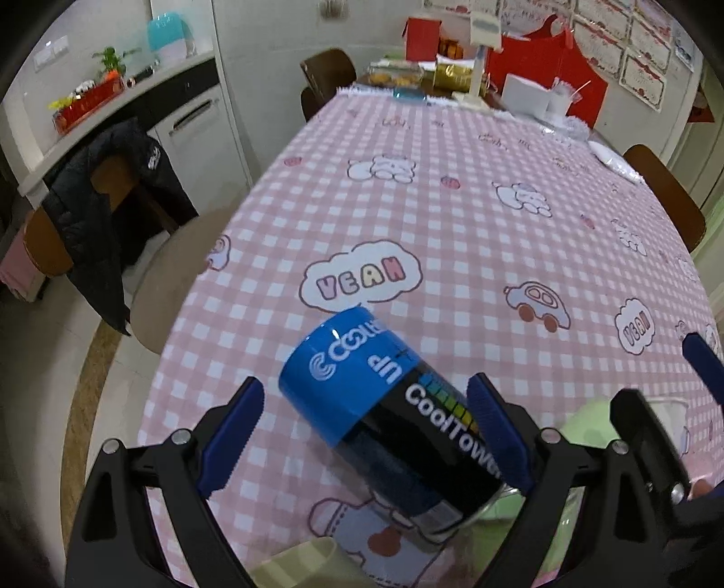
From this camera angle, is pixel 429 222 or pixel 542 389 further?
pixel 429 222

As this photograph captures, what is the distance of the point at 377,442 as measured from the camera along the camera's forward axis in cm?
10.1

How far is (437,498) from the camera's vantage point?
0.288 ft

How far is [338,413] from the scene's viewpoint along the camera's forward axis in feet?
0.354

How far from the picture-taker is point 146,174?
0.505 meters

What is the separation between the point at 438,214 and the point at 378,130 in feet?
0.667

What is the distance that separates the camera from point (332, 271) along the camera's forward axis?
0.218m

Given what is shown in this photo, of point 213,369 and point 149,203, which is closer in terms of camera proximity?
point 213,369

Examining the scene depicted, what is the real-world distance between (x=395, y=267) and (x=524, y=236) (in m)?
0.146

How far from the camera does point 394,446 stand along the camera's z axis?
0.098 m

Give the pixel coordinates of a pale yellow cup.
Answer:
(299, 566)

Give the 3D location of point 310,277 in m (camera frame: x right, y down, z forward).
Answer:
(-0.043, -0.019, 0.214)

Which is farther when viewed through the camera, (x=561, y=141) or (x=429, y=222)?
(x=561, y=141)

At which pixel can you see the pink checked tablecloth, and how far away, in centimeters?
[453,217], 25.4 centimeters

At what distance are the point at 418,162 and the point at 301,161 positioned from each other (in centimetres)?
14.2

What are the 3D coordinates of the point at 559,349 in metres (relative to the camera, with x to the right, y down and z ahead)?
(0.156, 0.037, 0.183)

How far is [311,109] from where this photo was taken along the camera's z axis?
1.685 feet

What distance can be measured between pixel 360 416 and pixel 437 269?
0.149m

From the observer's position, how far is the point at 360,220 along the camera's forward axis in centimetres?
24.8
